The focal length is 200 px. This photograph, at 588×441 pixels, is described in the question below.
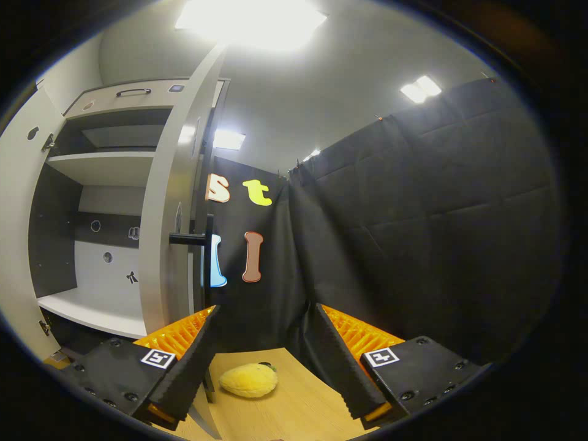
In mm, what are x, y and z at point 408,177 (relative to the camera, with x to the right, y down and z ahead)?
(514, -214, 736)

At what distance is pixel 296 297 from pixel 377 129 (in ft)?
3.911

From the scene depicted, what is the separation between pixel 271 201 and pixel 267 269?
1.594 ft

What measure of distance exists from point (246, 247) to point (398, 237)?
756mm

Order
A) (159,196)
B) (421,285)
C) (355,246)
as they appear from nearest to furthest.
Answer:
(159,196), (421,285), (355,246)

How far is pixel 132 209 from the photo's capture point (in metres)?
0.494

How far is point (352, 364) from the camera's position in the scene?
0.070m

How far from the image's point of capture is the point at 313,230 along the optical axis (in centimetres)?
115.8

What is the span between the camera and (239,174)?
3.700 feet

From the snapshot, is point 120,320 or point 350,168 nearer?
point 120,320

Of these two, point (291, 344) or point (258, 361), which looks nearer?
point (258, 361)

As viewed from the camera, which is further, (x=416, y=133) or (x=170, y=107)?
(x=416, y=133)

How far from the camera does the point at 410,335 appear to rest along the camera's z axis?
2.009ft

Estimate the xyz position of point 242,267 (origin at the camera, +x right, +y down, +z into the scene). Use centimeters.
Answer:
(-26.3, 27.6, 95.3)

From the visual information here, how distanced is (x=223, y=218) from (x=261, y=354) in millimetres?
837

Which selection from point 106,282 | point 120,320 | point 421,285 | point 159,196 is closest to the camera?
point 159,196

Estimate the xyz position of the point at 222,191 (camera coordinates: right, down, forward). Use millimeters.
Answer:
(-379, -179, 975)

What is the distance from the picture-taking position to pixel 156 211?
0.116 metres

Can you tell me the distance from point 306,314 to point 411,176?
107.7cm

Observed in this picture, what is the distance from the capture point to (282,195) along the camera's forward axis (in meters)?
1.326

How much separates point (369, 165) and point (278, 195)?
2.099 feet

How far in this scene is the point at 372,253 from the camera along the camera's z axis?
87.4cm

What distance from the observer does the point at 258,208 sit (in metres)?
1.147
